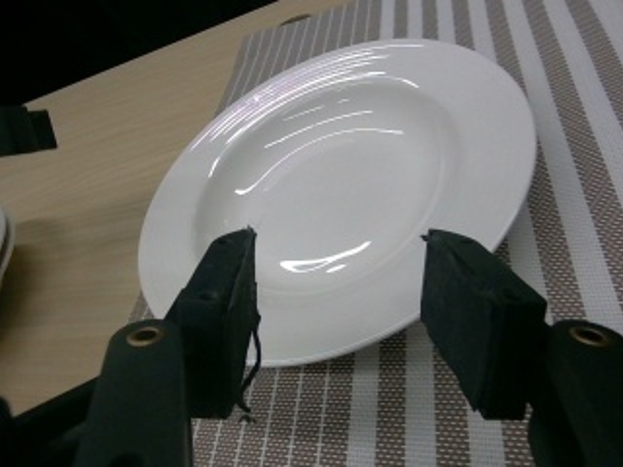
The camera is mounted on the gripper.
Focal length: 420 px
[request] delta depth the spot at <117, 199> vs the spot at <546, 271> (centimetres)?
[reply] 18.3
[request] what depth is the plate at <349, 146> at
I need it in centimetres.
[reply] 26.7
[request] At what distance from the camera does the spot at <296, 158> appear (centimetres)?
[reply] 28.1
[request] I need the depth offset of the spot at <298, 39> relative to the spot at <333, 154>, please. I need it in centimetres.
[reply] 13.3
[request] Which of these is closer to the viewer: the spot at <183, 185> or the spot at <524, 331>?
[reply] spot at <524, 331>
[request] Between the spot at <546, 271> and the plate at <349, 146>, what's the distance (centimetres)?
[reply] 13.6
